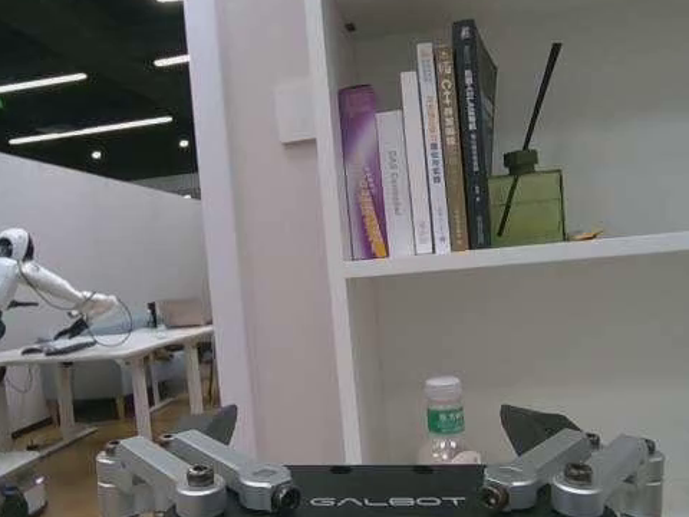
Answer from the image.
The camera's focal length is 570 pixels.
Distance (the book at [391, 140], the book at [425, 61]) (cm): 9.5
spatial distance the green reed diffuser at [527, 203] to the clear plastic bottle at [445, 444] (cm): 30.4
